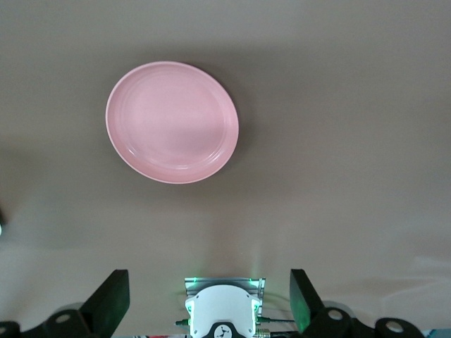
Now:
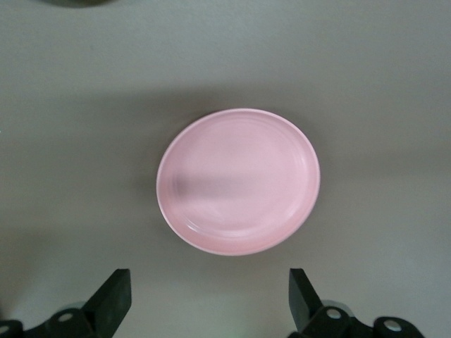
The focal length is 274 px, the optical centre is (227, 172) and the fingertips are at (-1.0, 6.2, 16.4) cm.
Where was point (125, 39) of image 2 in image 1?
out of view
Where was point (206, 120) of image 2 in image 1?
[138, 70]
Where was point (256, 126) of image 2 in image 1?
[184, 77]
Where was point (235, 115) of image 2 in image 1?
[163, 67]
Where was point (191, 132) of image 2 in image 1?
[129, 80]
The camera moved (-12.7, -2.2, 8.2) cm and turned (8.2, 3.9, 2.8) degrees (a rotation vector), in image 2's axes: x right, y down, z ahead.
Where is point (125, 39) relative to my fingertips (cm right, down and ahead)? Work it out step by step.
Same point in image 1: out of view, so can't triangulate
Depth ≈ 27.2 cm
Right of the camera = (x − centre x) × depth ÷ focal length = (125 − 227) × 27.2 ÷ 274 = -10.1 cm
Down from the camera = (y − centre y) × depth ÷ focal length = (39 − 172) × 27.2 ÷ 274 = -13.2 cm
From the fingertips = (right, down, depth) − fingertips = (-10.1, -13.2, 27.2) − (-1.0, 6.2, 16.4) = (-9.1, -19.4, 10.8) cm
Would closing now pinch that exact spot? no
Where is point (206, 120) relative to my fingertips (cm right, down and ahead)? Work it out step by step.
Same point in image 1: (138, 70)
Lens distortion: small
Corrected for the turn = (138, 70) rotated by (-8.2, -3.9, -2.8) degrees = (117, 115)
Parallax in x = 117 − 206 = -89 px
Pixels from centre = 117 − 227 = -110 px
Depth = (focal length × move right − pixels from centre × move ahead) ÷ parallax = (274 × (-12.7) − (-110) × 8.2) ÷ (-89) = (-3479.8 − (-902)) ÷ (-89) = -2577.8 ÷ (-89) = 29.0 cm
Right of the camera = (x − centre x) × depth ÷ focal length = (206 − 227) × 29.0 ÷ 274 = -2.2 cm
Down from the camera = (y − centre y) × depth ÷ focal length = (120 − 172) × 29.0 ÷ 274 = -5.5 cm
From the fingertips = (right, down, depth) − fingertips = (-2.2, -5.5, 29.0) − (-1.0, 6.2, 16.4) = (-1.2, -11.7, 12.6) cm
Would closing now pinch that exact spot? no
